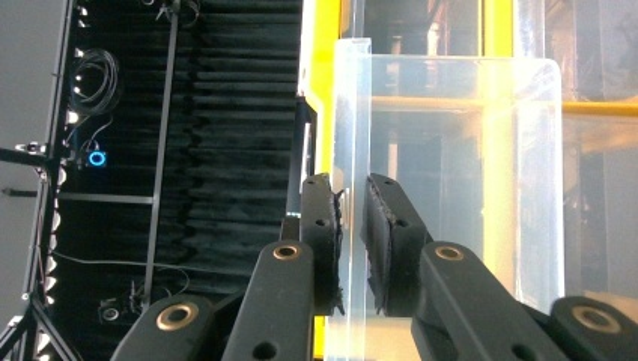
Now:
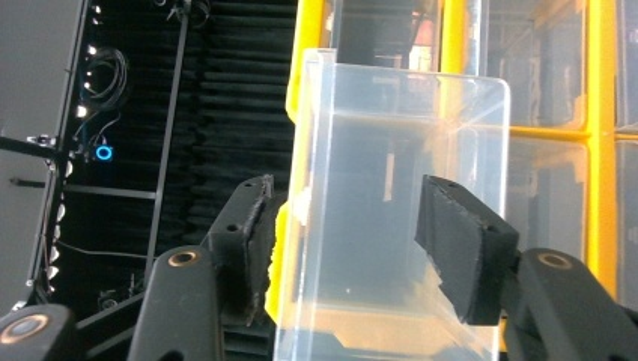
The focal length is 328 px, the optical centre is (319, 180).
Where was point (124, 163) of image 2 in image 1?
[117, 168]
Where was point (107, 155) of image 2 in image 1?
[100, 161]
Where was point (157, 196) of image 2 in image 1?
[154, 200]
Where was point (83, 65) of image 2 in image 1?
[71, 68]
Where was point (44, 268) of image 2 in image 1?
[40, 280]
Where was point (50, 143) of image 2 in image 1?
[40, 151]
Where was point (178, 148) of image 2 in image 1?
[173, 150]
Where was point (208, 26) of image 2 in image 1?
[198, 25]
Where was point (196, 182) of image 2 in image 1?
[193, 185]
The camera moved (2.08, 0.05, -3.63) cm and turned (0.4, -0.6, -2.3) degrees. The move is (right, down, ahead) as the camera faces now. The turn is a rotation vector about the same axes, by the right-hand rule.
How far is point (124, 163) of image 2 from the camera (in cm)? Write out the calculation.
Same point in image 1: (117, 168)
Lens distortion: small
Corrected for the turn = (117, 168) rotated by (-0.4, 0.6, 2.3) degrees = (122, 162)
Disparity in x = 122 − 124 = -2 px, too small to triangulate
Depth by eye ≈ 213.5 cm
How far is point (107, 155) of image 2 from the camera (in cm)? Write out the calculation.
Same point in image 1: (100, 161)
Lens distortion: small
Corrected for the turn = (100, 161) rotated by (-0.4, 0.6, 2.3) degrees = (106, 155)
Disparity in x = 106 − 107 = -1 px, too small to triangulate
Depth by eye ≈ 150.3 cm
